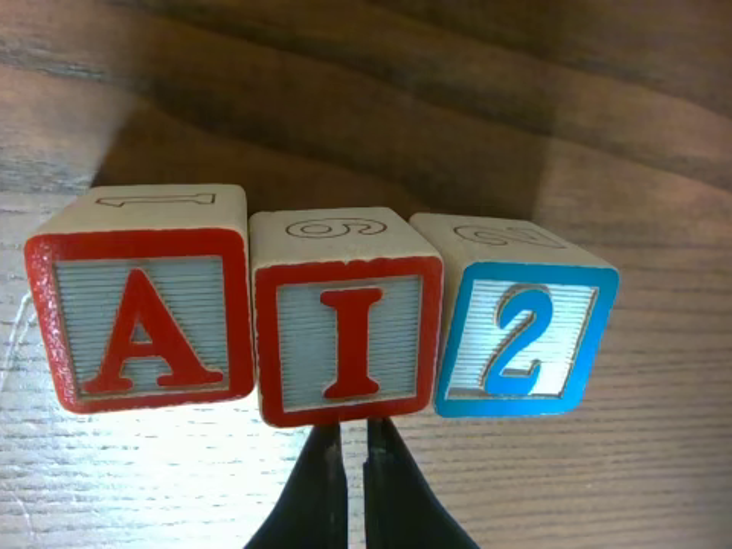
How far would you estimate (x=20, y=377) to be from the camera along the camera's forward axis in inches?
3.92

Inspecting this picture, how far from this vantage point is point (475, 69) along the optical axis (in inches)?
3.87

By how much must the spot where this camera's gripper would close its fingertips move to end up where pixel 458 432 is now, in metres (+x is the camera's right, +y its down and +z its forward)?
(0.029, 0.007, 0.037)

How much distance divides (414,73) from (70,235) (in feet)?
0.22

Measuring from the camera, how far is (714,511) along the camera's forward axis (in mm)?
169

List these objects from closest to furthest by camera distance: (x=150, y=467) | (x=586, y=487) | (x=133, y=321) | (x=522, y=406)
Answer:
(x=133, y=321) < (x=522, y=406) < (x=150, y=467) < (x=586, y=487)

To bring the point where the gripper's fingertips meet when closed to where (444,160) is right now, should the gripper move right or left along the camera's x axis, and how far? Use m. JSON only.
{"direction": "right", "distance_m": 0.021}

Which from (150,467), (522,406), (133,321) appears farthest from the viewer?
(150,467)

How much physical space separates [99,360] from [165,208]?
0.03 meters

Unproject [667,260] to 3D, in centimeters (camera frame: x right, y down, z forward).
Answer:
(7.5, -0.4, 12.6)

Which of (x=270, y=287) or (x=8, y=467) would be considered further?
(x=8, y=467)

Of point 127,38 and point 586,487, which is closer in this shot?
point 127,38

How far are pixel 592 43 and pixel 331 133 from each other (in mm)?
56

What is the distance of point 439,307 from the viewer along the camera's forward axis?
0.257ft

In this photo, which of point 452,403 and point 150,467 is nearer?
point 452,403

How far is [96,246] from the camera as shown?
6.4cm

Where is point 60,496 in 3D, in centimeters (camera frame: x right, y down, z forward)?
(-7.2, 5.2, 11.2)

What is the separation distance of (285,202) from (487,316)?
0.04m

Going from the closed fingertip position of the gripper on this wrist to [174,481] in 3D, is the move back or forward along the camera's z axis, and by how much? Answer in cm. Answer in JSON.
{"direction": "forward", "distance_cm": 2.3}

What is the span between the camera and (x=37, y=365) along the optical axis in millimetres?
100

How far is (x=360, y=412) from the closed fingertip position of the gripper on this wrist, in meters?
0.02

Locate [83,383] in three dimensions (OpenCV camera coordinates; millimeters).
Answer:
(-42, 16, 71)

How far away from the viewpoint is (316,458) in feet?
0.24

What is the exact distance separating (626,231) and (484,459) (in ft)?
0.23

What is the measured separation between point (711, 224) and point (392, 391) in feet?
0.32

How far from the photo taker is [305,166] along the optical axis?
0.10 metres

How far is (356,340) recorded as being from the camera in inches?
3.05
